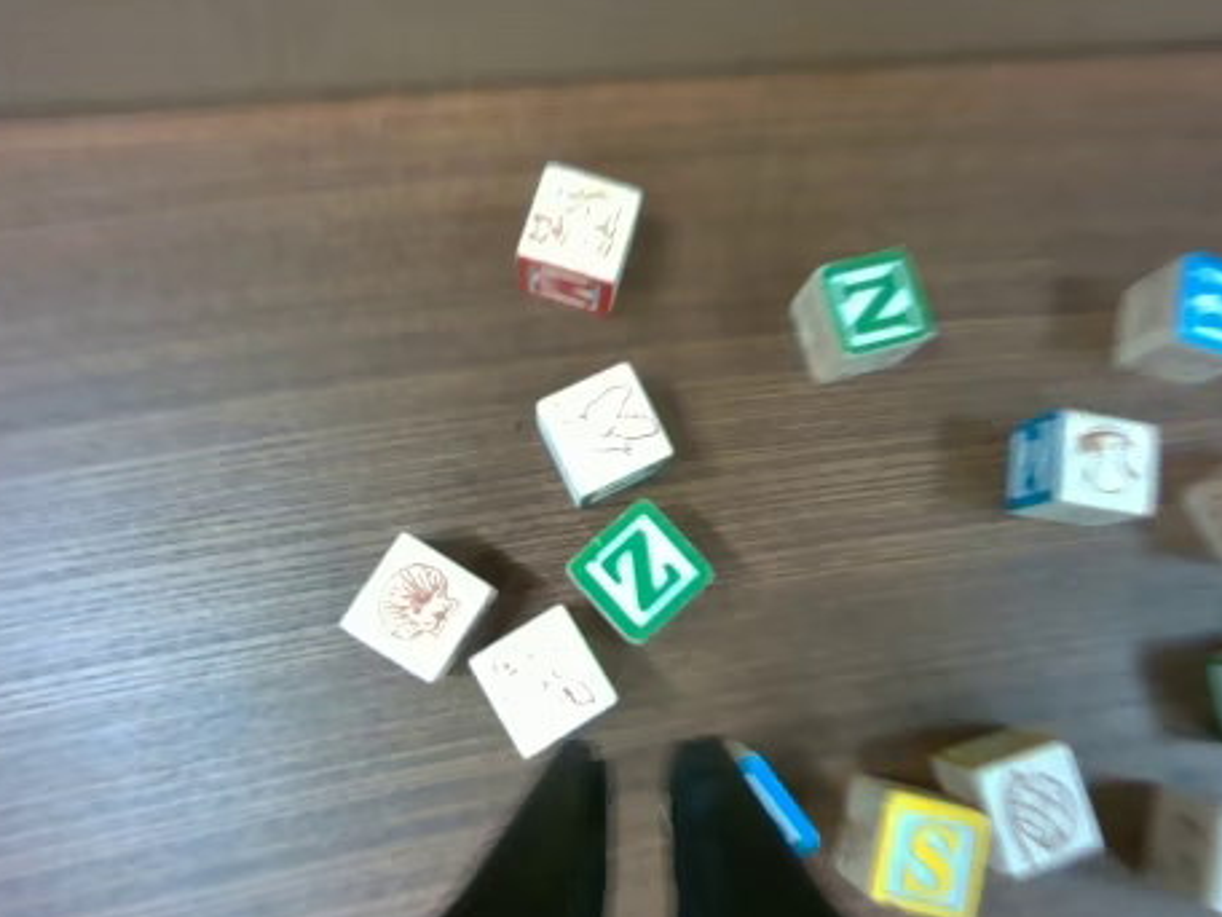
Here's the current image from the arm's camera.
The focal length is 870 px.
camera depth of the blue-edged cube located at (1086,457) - 25.8 cm
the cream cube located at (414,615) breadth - 2.9 cm
